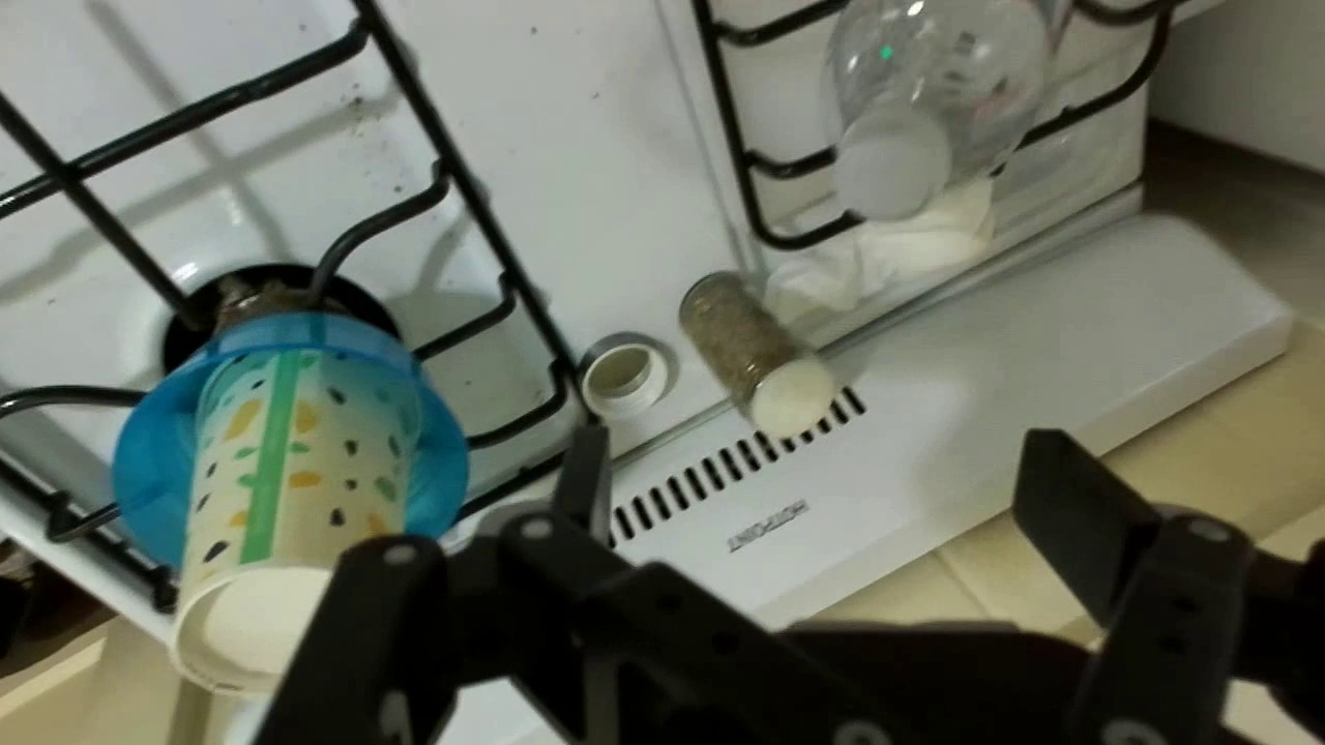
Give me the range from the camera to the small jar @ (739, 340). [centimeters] Looks like 34.2 centimeters.
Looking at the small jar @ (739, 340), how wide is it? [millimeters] Looks like 40 millimeters.
